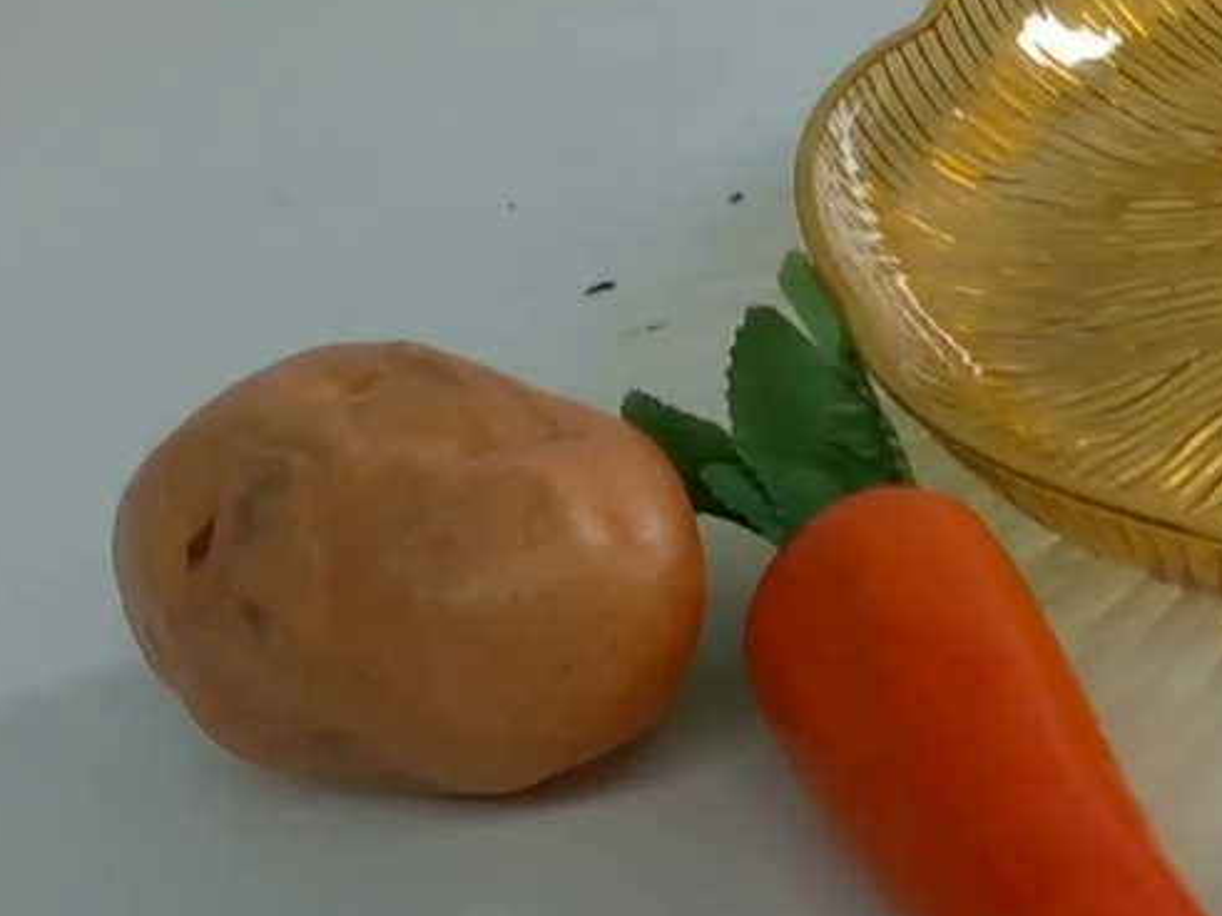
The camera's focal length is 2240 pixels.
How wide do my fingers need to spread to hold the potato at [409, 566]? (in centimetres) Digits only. 8.5
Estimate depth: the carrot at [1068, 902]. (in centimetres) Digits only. 26.2
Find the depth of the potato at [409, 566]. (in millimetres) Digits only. 298
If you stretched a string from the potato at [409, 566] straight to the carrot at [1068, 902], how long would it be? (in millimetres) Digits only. 98
